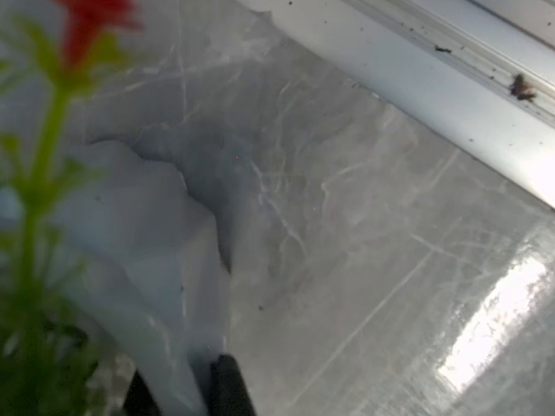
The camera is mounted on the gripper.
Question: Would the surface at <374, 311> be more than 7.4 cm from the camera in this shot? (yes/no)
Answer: Yes

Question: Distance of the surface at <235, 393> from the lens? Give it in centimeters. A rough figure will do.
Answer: Maybe 9 cm.

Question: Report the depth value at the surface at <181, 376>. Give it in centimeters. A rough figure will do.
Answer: The depth is 9 cm.

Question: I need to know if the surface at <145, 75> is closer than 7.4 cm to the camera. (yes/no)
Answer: No

